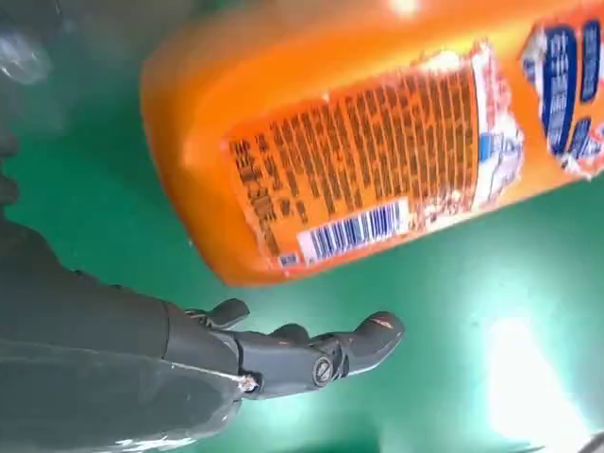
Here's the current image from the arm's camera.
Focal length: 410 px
How far away from the viewer does the spot at pixel (396, 38) sit?
1. 19 mm
2. 88 mm
3. 31 mm
4. 53 mm

2.

camera to the spot at pixel (229, 163) distance pls
1. 96 mm
2. 324 mm
3. 177 mm

1.

Give the range difference of the spot at pixel (119, 133) relative to the spot at pixel (436, 80).
1. 28 mm
2. 6 mm
3. 60 mm
4. 14 mm

3.

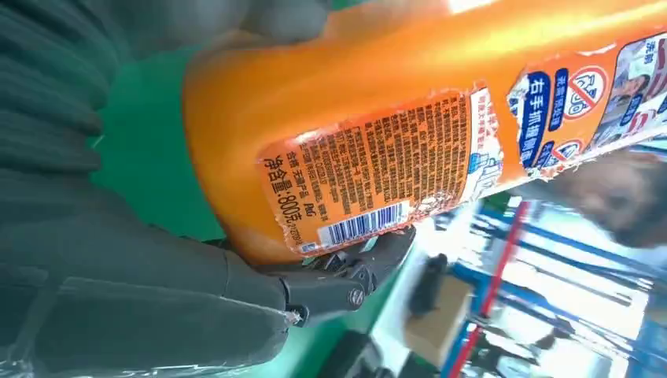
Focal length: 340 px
How far away from the viewer does the spot at pixel (129, 150) sit?
1. 90 mm
2. 41 mm
3. 196 mm
4. 427 mm

3.

camera to the spot at pixel (171, 179) distance pls
1. 804 mm
2. 120 mm
3. 227 mm
4. 427 mm

3.

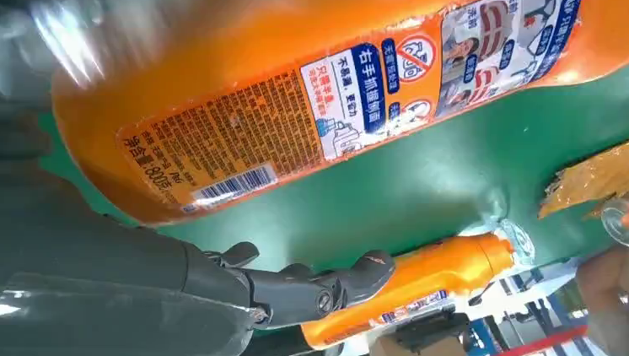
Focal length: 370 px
How far away from the viewer does the spot at pixel (325, 340) sit?
1. 906 mm
2. 422 mm

2.

camera to the spot at pixel (503, 258) distance pls
1. 419 mm
2. 902 mm
3. 286 mm
4. 615 mm

1.

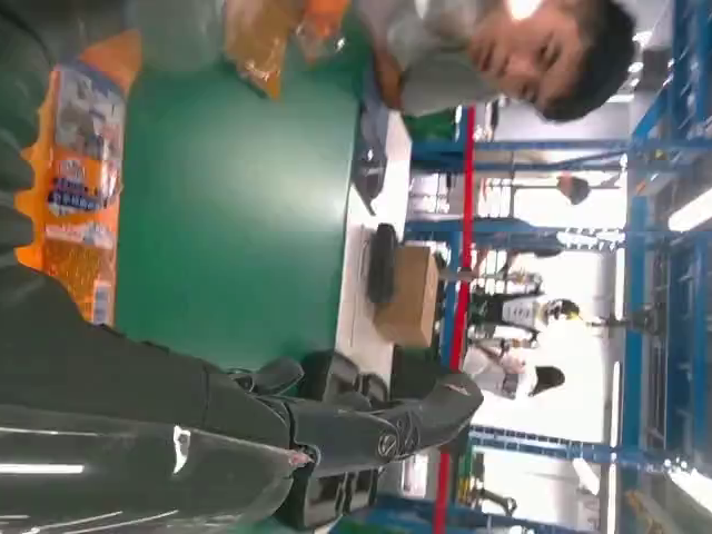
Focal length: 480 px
How far away from the viewer does the spot at pixel (85, 130) sit?
1. 252 mm
2. 34 mm
3. 129 mm
4. 66 mm

1.

camera to the spot at pixel (100, 157) distance pls
1. 262 mm
2. 175 mm
3. 391 mm
4. 586 mm

1.

